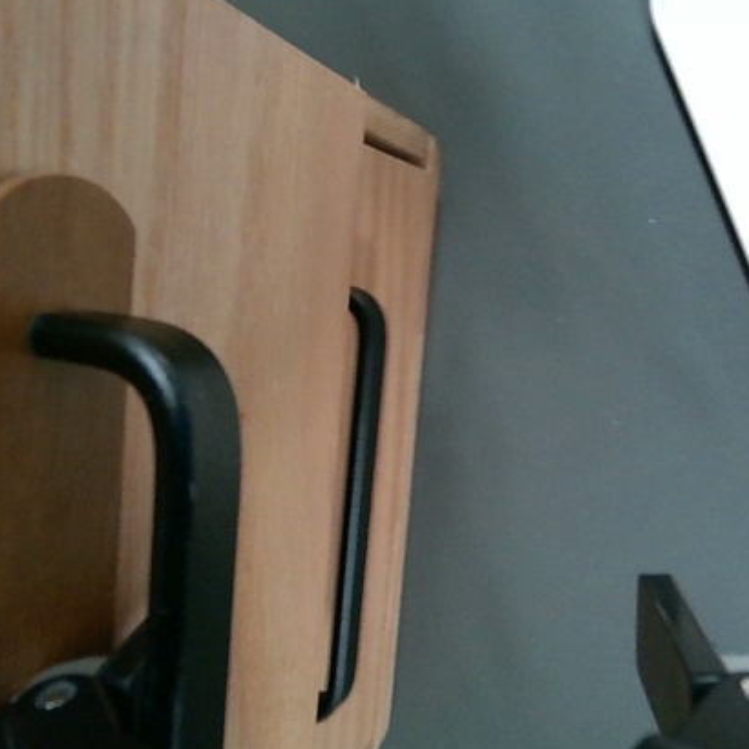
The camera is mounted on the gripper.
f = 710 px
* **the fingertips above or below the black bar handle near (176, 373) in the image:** below
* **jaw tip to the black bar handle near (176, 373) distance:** 7.7 cm
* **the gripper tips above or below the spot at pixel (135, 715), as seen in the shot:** above
